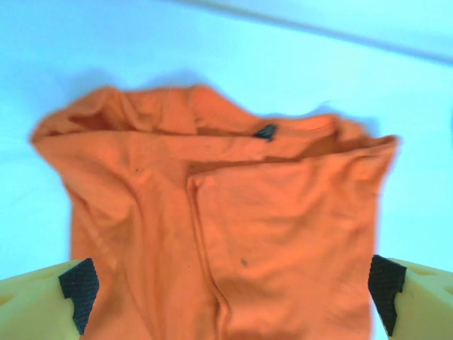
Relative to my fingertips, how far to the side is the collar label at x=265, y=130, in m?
Probably 0.031 metres right.
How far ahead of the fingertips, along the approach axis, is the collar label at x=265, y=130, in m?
About 0.161 metres along the axis.
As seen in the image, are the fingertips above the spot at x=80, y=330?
Yes.
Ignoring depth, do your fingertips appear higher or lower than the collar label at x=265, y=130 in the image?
In the image, the fingertips appear lower than the collar label at x=265, y=130.
